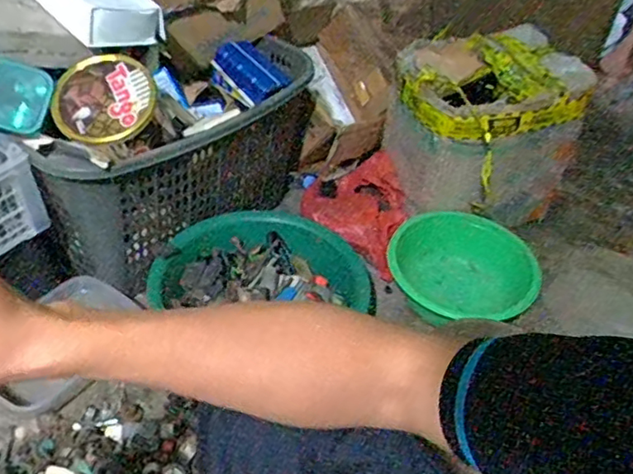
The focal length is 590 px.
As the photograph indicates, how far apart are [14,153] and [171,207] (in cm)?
25.8

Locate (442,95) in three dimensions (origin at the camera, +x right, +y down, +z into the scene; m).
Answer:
(0.221, -0.248, 1.032)

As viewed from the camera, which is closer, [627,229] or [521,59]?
[521,59]

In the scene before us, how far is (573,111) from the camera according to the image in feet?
3.506

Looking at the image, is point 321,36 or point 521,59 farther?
point 321,36

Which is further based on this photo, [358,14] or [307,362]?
[358,14]

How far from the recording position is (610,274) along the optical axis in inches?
45.01

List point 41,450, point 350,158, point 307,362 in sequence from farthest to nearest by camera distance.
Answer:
point 350,158, point 41,450, point 307,362

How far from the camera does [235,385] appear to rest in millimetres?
375

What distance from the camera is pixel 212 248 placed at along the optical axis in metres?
1.040

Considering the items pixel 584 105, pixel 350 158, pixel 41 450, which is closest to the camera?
pixel 41 450

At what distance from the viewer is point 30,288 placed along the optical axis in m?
1.004

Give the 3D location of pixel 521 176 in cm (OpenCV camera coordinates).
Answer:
(39.6, -11.8, 114.2)

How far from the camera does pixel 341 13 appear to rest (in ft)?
4.410

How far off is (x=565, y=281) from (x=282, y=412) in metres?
0.890

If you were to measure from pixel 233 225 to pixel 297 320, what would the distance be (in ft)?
2.259

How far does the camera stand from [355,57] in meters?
1.314

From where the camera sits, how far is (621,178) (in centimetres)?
131.3

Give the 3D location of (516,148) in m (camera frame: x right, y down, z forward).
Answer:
(0.360, -0.160, 1.064)

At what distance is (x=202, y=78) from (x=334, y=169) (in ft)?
1.125

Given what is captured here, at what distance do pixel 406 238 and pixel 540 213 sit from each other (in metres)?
0.350

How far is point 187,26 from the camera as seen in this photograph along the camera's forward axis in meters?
1.064

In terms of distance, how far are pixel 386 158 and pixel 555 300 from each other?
16.98 inches
